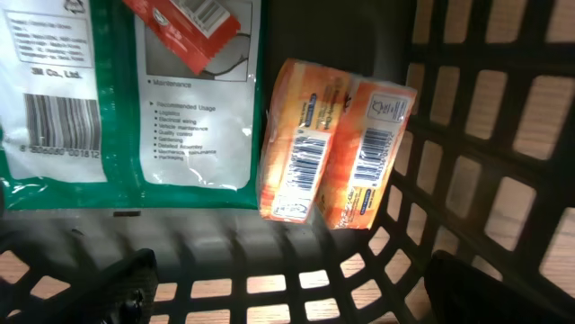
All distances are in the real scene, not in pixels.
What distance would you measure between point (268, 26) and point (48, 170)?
0.488 ft

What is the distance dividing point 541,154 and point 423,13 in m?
0.091

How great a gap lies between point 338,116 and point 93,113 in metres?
0.131

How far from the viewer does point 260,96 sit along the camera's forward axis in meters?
0.168

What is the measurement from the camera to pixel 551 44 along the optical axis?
0.303ft

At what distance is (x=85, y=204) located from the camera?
178 mm

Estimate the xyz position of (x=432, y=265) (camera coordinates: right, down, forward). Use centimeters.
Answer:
(4.5, 3.2, 9.2)

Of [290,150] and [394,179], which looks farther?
[394,179]

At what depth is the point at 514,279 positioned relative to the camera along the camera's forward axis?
109 millimetres

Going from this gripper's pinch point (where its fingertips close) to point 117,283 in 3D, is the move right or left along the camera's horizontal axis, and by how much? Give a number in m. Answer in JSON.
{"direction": "left", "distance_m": 0.045}

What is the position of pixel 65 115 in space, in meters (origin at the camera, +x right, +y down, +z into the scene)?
(-0.122, -0.025, 0.156)

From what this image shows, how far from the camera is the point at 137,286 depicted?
86 mm

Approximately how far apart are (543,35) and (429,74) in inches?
2.12

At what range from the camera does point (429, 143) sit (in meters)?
0.150

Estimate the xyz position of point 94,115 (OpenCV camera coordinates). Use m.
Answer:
(-0.106, -0.026, 0.157)

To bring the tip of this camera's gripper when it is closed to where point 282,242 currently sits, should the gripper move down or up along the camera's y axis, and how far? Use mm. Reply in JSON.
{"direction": "down", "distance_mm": 26}

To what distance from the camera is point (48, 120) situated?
0.514 ft

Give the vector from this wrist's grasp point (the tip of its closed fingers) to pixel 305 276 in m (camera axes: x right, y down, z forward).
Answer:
(0.012, 0.048, 0.115)

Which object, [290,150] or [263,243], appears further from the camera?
[263,243]

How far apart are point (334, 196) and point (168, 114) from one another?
10.0 cm

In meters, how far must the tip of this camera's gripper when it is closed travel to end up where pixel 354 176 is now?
0.065

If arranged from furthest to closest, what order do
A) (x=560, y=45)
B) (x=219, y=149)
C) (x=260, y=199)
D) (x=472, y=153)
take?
1. (x=219, y=149)
2. (x=260, y=199)
3. (x=472, y=153)
4. (x=560, y=45)

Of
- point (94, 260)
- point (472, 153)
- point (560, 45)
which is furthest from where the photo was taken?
point (94, 260)

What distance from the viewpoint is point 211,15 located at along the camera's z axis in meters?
0.138

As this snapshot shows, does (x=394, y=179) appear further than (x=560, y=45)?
Yes

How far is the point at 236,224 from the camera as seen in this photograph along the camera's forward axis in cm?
20.6

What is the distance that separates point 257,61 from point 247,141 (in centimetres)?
4.6
